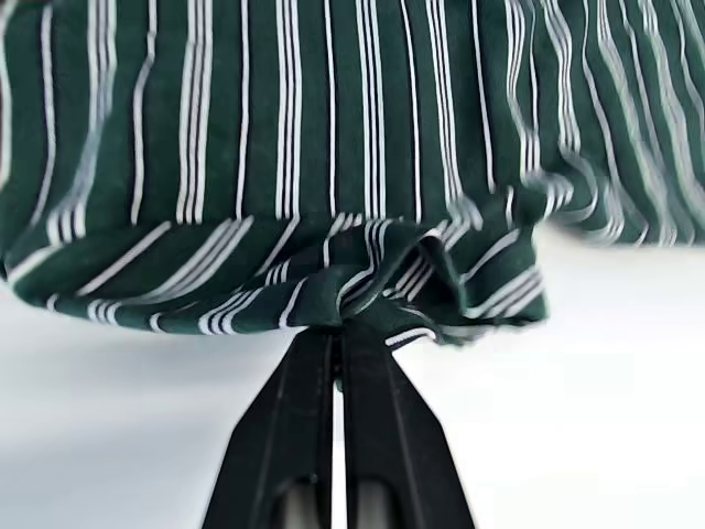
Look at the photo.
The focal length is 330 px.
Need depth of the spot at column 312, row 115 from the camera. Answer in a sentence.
The depth of the spot at column 312, row 115 is 14.3 centimeters.
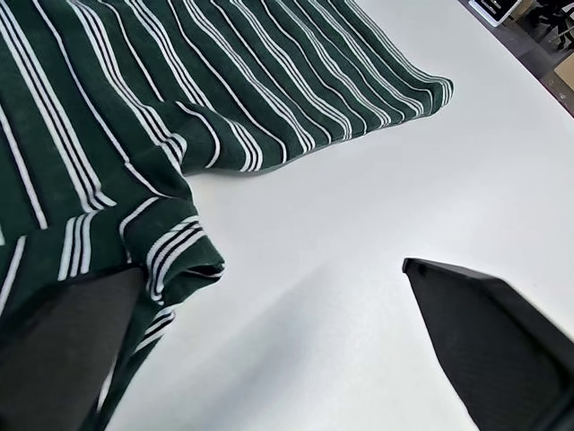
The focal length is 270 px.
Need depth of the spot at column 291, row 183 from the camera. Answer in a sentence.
The depth of the spot at column 291, row 183 is 16.7 centimeters.
